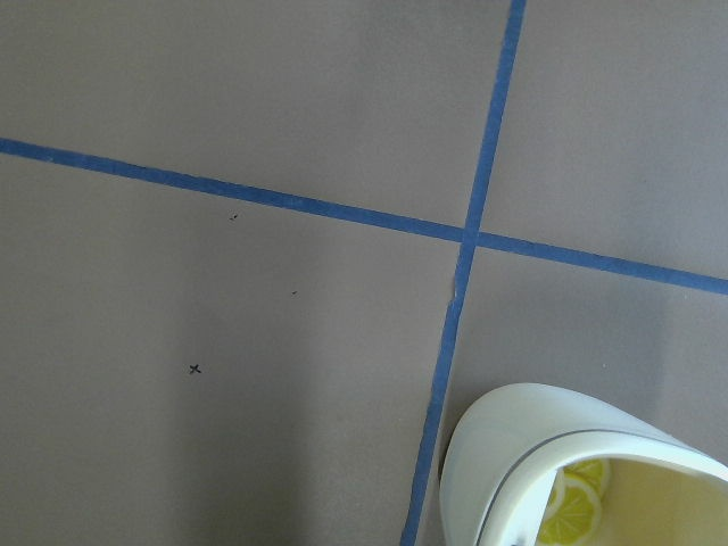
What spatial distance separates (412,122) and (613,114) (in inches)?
5.40

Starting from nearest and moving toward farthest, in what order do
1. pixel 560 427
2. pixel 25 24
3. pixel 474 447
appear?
pixel 560 427, pixel 474 447, pixel 25 24

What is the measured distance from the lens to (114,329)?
0.360 metres

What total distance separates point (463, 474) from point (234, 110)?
0.271m

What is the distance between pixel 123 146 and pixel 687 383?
0.421 m

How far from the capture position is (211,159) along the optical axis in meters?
0.355

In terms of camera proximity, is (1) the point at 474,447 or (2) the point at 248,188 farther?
(2) the point at 248,188

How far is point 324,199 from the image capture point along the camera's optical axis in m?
0.357

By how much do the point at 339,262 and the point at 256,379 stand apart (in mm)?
99

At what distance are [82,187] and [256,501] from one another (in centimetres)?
24.6

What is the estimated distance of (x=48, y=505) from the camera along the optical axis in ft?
1.195

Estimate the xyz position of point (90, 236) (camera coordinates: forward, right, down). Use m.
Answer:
(0.357, -0.187, -0.024)

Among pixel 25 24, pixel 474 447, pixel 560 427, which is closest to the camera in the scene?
pixel 560 427

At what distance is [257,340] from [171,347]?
0.059 meters

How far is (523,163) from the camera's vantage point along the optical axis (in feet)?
1.174

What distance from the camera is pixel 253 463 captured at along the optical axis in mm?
365

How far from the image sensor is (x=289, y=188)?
1.171ft

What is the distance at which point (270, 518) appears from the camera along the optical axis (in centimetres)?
36.7

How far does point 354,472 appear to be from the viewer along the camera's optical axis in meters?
0.366

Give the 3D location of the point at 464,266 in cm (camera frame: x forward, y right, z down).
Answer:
(36.1, 6.8, -0.3)

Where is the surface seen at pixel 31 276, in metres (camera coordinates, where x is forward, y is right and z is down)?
(0.357, -0.228, 0.004)

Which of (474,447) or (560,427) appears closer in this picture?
(560,427)
